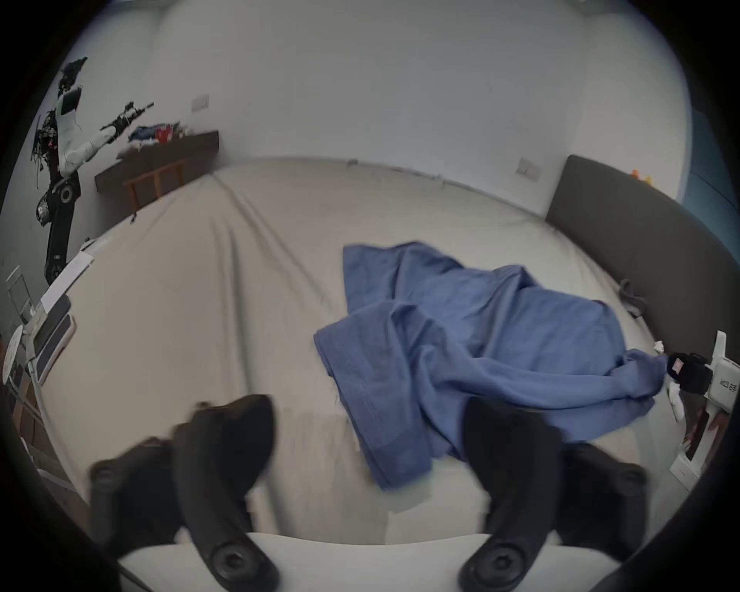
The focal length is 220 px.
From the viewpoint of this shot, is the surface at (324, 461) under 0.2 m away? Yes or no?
Yes.
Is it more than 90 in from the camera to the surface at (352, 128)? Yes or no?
No.
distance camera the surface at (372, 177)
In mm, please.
821
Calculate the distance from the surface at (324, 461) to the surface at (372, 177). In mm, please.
923
